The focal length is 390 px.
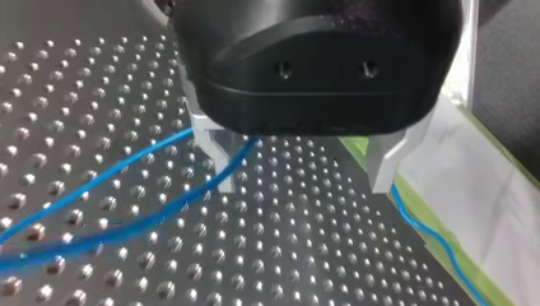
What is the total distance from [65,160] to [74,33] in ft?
0.394

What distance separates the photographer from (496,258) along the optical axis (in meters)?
0.417

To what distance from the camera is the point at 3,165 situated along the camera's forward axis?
8.10 inches

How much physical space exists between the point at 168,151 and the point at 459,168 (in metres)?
0.384

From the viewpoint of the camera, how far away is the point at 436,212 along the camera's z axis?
414 millimetres

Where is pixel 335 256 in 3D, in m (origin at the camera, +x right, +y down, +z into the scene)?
(0.047, 0.070, 0.297)

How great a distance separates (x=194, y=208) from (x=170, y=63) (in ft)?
0.482

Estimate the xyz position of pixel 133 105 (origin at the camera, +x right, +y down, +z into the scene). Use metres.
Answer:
(-0.102, -0.043, 0.281)

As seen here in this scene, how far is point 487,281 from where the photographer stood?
1.259ft

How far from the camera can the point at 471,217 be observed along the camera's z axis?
442mm

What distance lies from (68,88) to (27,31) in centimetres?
5.6

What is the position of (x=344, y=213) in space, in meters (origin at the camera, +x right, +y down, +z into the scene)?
(0.061, 0.042, 0.338)

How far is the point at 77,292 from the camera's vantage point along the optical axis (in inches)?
7.41

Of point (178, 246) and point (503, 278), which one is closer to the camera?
point (178, 246)

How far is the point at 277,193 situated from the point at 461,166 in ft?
1.025

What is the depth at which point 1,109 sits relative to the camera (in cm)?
22.8

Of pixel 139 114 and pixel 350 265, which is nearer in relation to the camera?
pixel 139 114

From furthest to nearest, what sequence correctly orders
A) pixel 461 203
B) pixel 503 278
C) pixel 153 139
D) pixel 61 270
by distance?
pixel 461 203
pixel 503 278
pixel 153 139
pixel 61 270

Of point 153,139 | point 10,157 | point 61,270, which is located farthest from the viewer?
point 153,139

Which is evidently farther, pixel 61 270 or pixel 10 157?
pixel 10 157

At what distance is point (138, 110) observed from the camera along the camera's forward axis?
282 millimetres

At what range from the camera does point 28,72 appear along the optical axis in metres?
0.251

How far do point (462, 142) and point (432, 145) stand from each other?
0.270 ft
